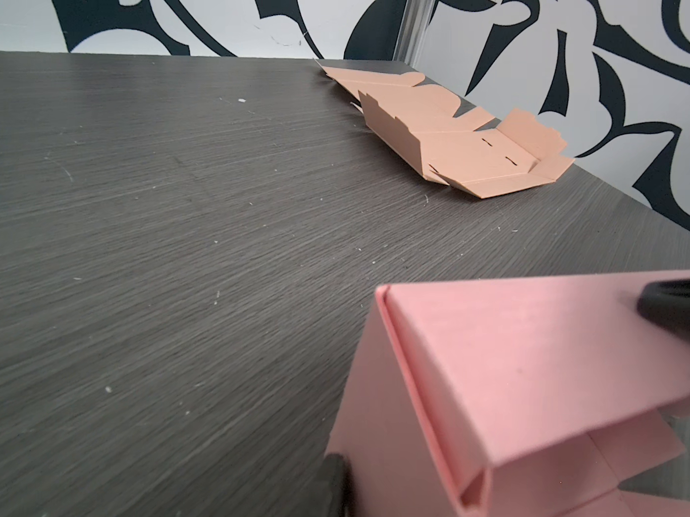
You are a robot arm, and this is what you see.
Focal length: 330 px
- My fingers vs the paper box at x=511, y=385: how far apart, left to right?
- Just about 24 mm to the right.
